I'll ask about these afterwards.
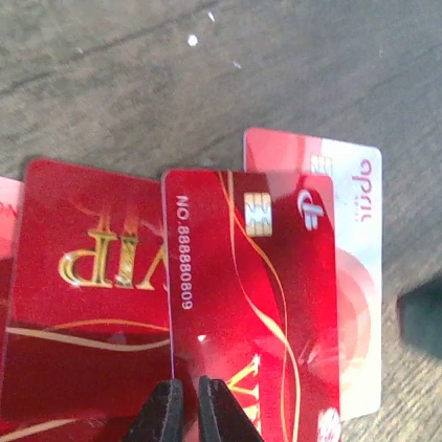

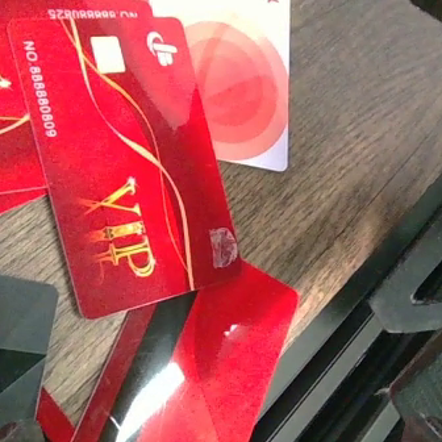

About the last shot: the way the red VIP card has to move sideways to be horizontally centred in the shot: right.
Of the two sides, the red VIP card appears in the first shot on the left.
